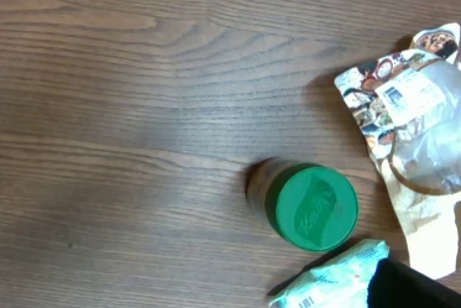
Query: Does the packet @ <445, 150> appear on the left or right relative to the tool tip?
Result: right
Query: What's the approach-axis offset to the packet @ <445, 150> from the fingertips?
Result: 24.5 centimeters
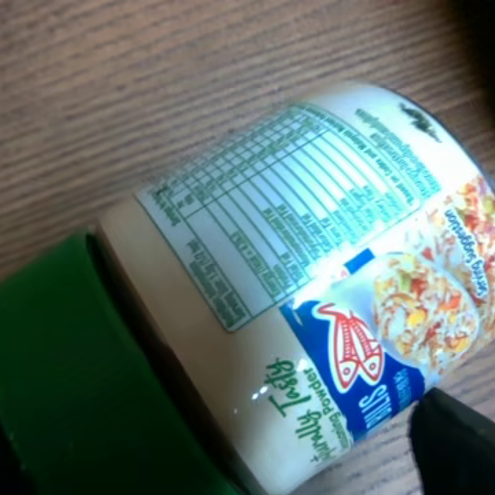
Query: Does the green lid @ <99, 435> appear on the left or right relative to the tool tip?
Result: left
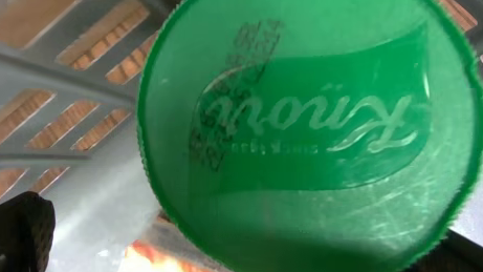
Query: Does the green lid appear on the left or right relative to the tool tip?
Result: right
